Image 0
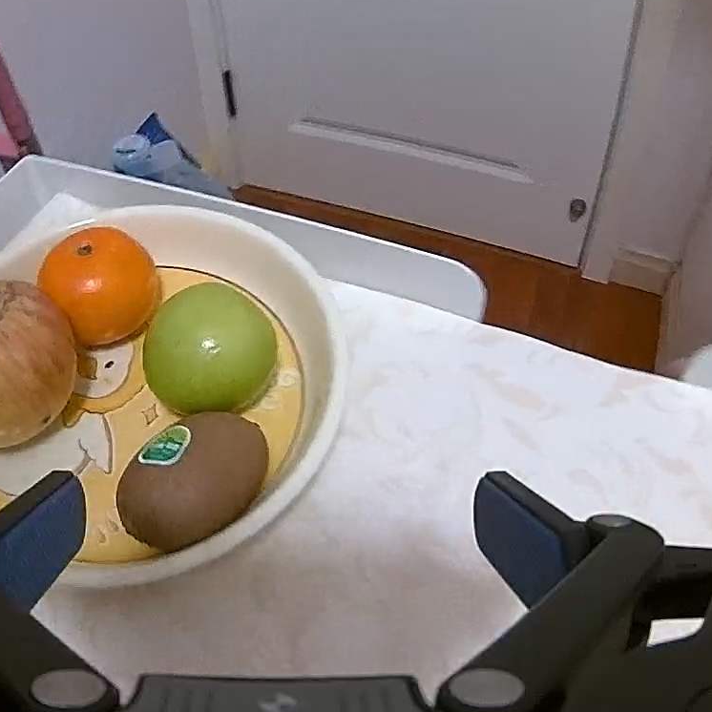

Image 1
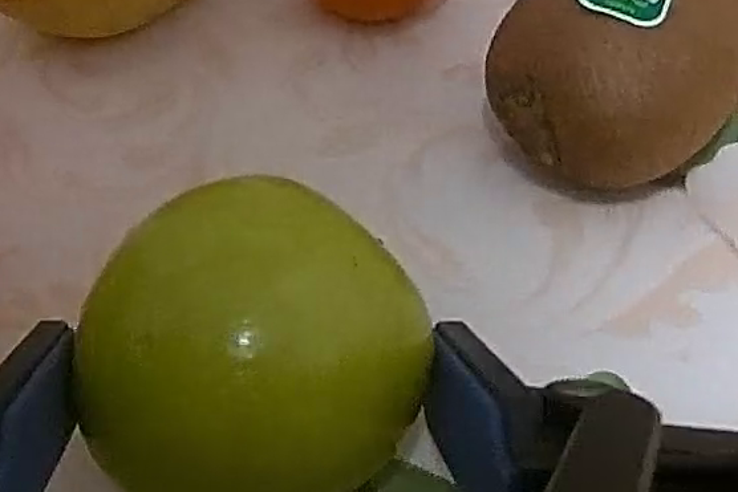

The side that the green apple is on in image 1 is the left.
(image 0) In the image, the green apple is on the left.
